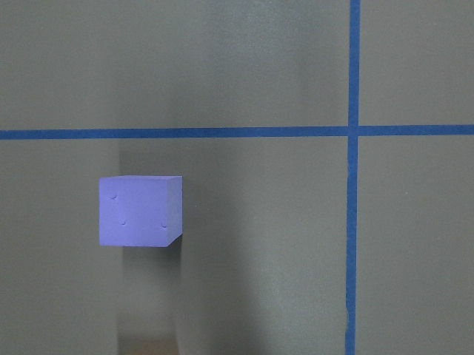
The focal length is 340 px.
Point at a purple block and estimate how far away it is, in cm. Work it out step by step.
Location: (139, 211)
Opposite edges: (99, 211), (182, 211)
Size in pixels = 182 − 99 = 83 px
Actual size ≈ 7.9 cm
Depth = focal length × actual size ÷ size in pixels = 340 × 7.9 ÷ 83 = 32.4 cm
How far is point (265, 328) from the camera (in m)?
0.355
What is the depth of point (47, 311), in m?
0.370
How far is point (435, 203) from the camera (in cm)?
33.8
